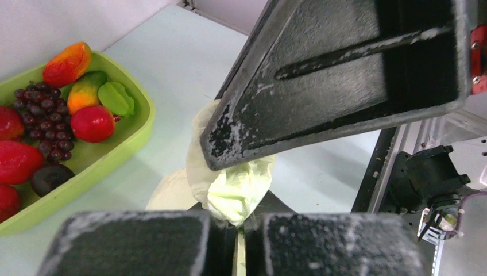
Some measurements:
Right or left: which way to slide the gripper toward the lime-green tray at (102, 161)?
left

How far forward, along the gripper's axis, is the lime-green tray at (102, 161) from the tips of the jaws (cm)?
15.4 centimeters

